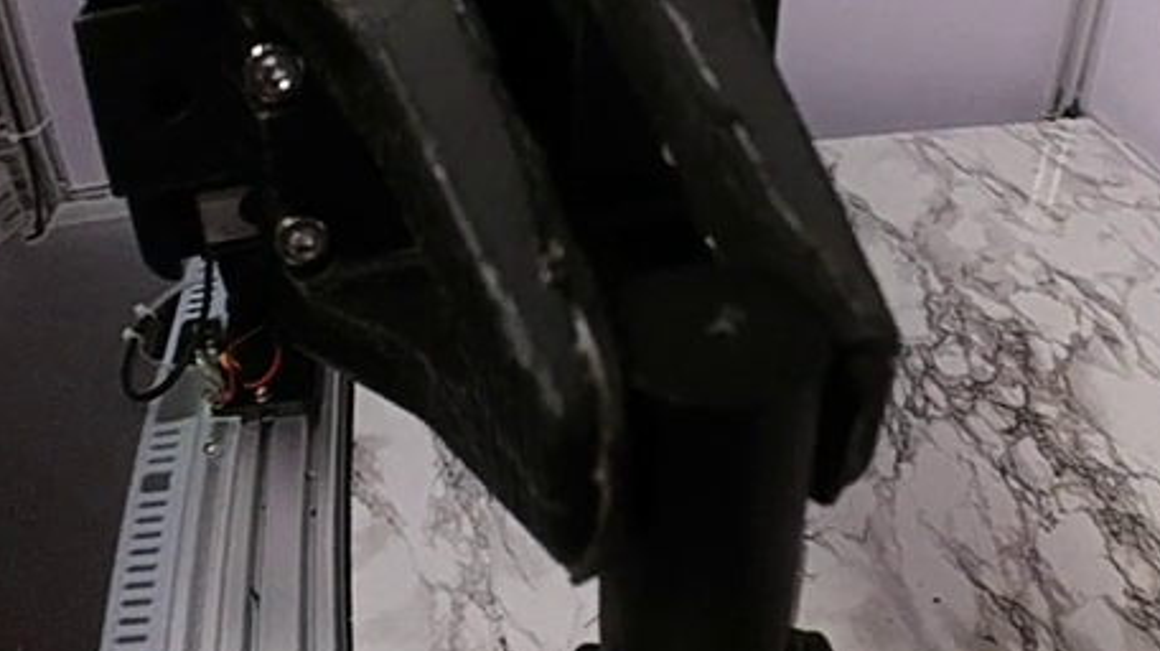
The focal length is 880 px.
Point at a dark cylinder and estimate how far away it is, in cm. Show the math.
Location: (723, 349)
Edges: (619, 488), (805, 499)
Size in pixels = sqrt((805 - 619)^2 + (499 - 488)^2) = 186 px
Physical size: about 1.2 cm
Depth = focal length * physical size / size in pixels = 880 * 1.2 / 186 = 5.7 cm
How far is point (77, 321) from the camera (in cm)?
52.6
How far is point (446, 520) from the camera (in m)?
0.42
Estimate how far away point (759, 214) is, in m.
0.06
